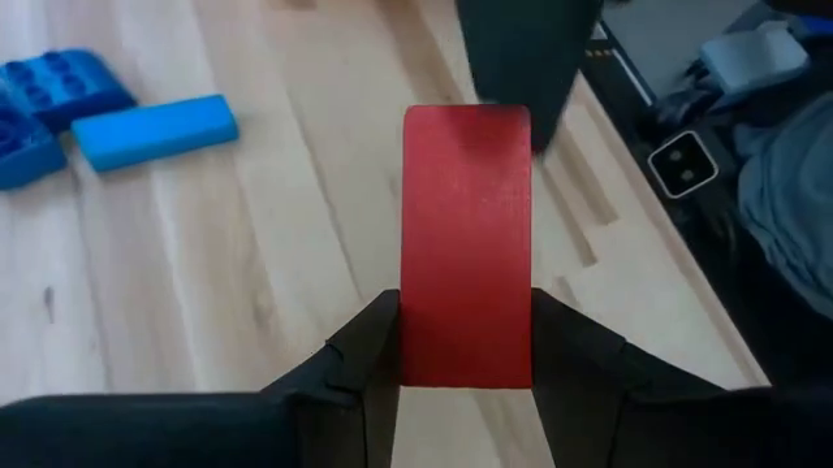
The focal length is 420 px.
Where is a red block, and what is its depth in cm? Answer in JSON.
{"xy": [466, 268], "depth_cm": 9.7}
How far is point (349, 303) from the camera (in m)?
0.236
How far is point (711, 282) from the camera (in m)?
0.344
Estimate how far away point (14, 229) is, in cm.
19.8
